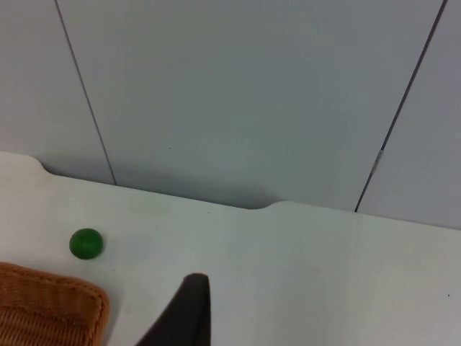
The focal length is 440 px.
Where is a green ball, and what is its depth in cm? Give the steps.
Location: (86, 244)
Edges: (69, 244), (104, 244)
Size in the image = 104 − 69 = 35 px
True size ≈ 4.7 cm
Depth = focal length × true size / size in the image = 440 × 4.7 / 35 = 59.1 cm
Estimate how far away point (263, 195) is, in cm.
70.5
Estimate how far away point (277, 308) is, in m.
0.591
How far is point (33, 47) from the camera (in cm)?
56.0
